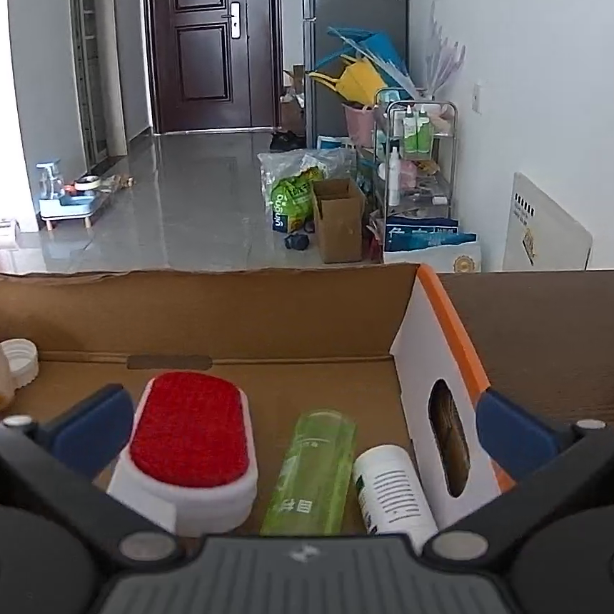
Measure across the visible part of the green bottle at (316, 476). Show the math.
Real size ≈ 3.2 cm
Endpoints: (280, 469), (350, 484)
Size in the image = √((350 - 280)² + (484 - 469)²) = 72 px
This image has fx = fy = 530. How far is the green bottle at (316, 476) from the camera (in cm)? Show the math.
Distance from the camera = focal length × real size / size in the image = 530 × 3.2 / 72 = 23.6 cm
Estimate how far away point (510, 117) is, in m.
1.342
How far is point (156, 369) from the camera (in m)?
0.338
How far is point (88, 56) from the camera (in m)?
3.296
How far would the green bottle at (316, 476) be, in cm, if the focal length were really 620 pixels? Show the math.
Distance from the camera = focal length × real size / size in the image = 620 × 3.2 / 72 = 27.6 cm
